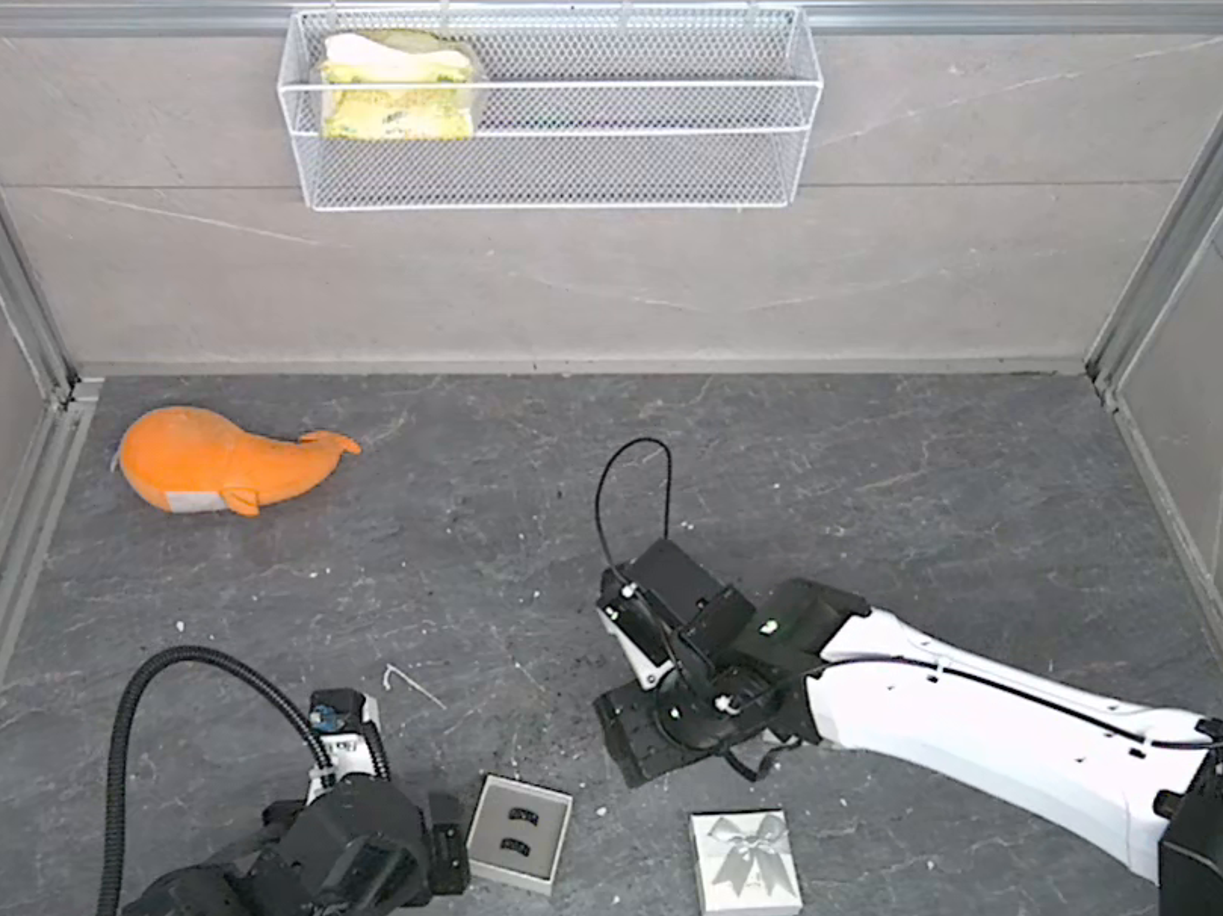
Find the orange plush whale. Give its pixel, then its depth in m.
(194, 461), 1.056 m
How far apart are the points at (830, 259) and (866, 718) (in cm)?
68.6
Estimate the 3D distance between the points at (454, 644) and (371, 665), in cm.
7.7
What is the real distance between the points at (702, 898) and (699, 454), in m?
0.465
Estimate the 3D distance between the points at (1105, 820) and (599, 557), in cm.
62.2
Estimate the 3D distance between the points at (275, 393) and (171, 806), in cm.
46.9
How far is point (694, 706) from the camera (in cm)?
69.6
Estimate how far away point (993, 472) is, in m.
1.143
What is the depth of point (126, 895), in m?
0.870
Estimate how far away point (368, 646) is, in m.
1.008
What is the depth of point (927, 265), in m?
1.156
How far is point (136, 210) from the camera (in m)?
1.096
